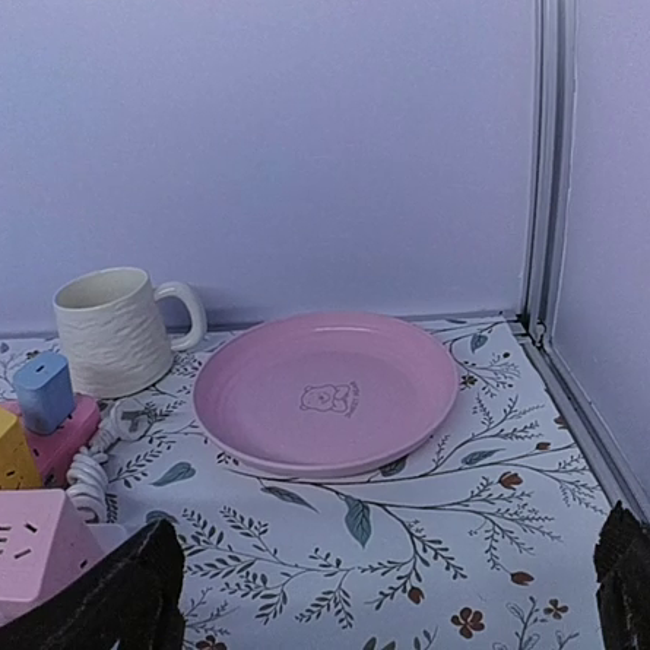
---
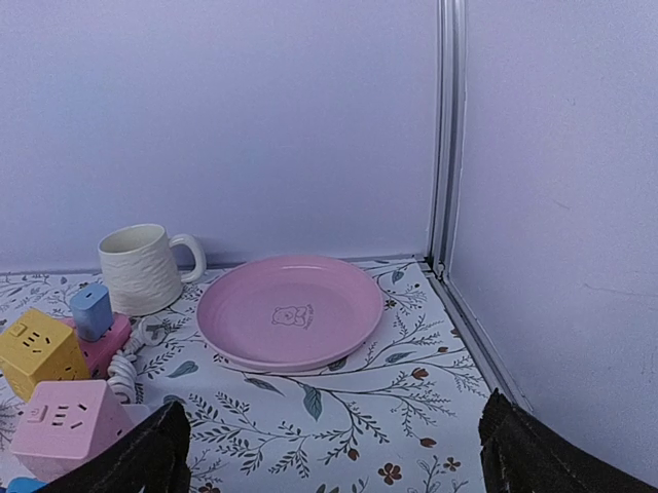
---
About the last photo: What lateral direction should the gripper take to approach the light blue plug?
left
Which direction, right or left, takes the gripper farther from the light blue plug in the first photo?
right
